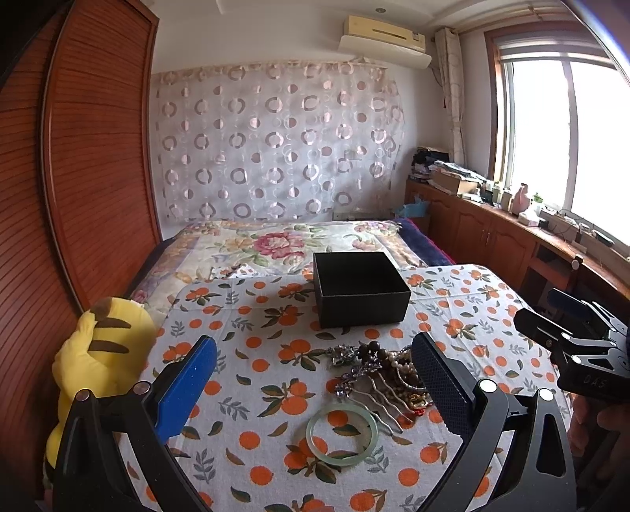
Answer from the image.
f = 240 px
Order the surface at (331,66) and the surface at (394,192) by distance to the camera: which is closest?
The surface at (331,66).
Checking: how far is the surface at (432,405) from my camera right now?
0.22 m.
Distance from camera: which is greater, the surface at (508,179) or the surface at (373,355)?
The surface at (508,179).
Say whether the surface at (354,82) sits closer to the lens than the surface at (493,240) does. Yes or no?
No.
